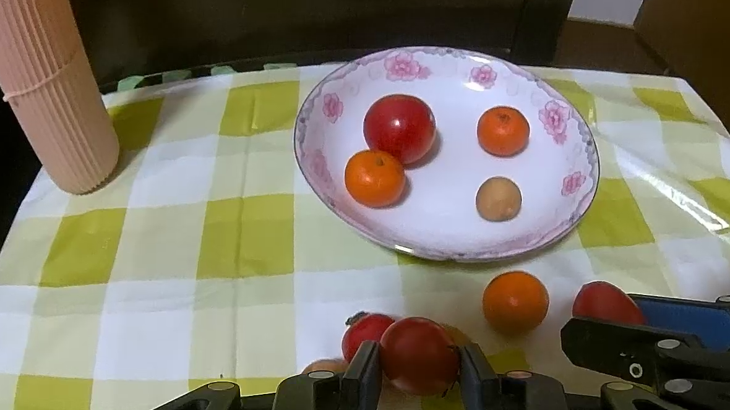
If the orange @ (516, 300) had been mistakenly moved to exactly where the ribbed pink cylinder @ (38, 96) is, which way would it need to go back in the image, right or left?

right

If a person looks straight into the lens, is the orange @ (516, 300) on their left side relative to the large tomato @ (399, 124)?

yes

